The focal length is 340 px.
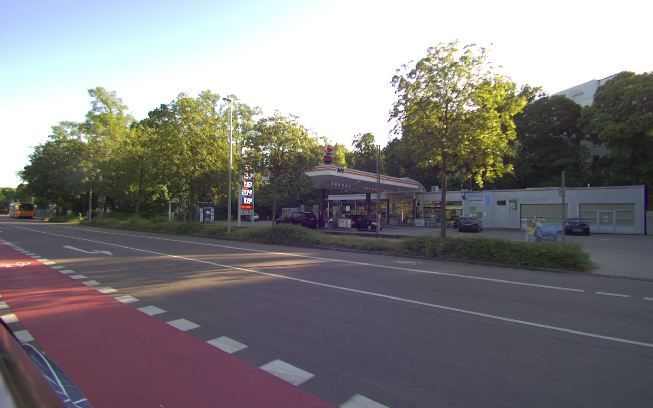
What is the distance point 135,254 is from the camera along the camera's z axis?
38.8ft

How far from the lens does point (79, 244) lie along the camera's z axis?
614 inches

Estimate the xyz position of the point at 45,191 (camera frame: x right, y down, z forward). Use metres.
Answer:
(-41.42, -1.62, 50.98)

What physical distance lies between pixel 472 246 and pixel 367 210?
27.4 meters

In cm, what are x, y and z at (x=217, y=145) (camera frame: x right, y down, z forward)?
(-785, -422, 2555)

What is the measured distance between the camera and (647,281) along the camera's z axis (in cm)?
815

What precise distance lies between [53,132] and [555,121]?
93486mm

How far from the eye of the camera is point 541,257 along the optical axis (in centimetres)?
1021

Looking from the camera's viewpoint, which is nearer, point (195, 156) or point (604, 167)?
point (195, 156)

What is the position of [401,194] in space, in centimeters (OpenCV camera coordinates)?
(1039, -97, 4388)

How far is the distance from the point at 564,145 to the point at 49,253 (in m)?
58.1

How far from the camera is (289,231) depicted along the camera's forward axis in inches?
697

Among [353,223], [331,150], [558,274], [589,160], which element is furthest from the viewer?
[589,160]

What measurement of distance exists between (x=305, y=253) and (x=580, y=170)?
51.0 meters

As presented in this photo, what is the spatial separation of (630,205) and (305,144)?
29.9m

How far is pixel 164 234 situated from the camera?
1023 inches

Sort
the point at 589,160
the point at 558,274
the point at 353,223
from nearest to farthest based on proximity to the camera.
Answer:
the point at 558,274, the point at 353,223, the point at 589,160

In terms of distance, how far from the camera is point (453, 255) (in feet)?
39.1

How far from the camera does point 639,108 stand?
3992 cm

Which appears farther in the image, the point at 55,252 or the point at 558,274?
the point at 55,252

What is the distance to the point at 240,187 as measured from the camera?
29556 millimetres

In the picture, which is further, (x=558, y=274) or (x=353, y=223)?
(x=353, y=223)

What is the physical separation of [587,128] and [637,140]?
7.34 metres
